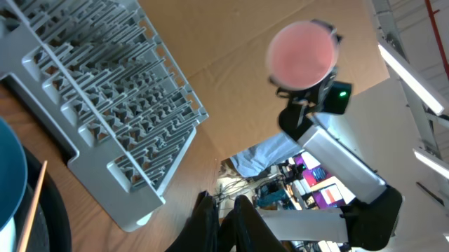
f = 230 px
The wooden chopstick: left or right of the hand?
left

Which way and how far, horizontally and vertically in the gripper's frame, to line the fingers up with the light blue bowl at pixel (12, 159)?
left by 25.0 cm; down by 8.0 cm

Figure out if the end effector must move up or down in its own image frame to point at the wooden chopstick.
down

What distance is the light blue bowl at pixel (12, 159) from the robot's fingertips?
30.2 cm

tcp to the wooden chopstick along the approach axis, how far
13.0 cm

